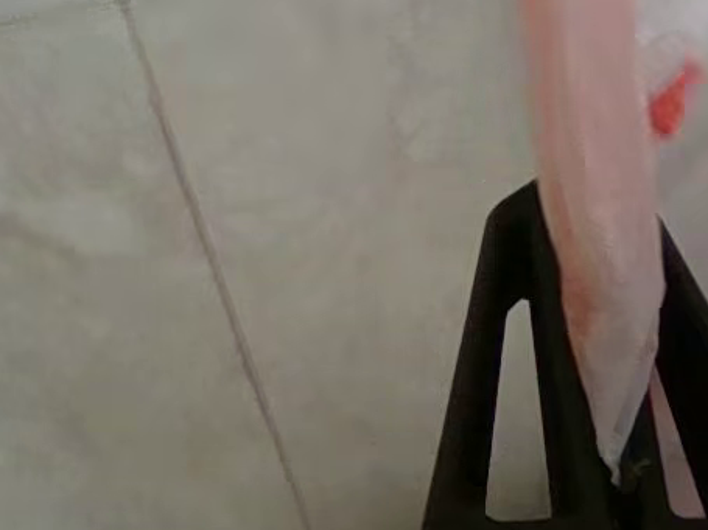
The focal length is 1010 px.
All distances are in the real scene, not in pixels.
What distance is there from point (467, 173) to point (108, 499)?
0.247 meters

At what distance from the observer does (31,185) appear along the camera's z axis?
44.9 centimetres

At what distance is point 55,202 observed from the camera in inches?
17.86

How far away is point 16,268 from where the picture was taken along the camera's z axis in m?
0.469

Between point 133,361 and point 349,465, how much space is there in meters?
0.120

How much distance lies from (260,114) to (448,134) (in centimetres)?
8.0

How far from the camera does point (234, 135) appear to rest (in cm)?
44.0

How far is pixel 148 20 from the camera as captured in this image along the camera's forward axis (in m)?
0.413

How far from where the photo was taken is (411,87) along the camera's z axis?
430 mm

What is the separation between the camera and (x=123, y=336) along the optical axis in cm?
48.8

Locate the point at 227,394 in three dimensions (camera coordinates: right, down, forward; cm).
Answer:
(-6.0, 6.2, 50.5)

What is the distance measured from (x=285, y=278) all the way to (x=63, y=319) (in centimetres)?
10.2

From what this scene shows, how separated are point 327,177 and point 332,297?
6.1 centimetres

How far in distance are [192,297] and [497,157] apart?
6.02 inches

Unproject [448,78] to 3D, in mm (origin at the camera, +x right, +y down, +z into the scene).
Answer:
(40, -79, 428)

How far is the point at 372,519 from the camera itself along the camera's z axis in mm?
546

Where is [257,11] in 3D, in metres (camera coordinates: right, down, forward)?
(-0.038, -0.101, 0.412)

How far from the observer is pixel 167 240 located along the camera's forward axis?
464 millimetres
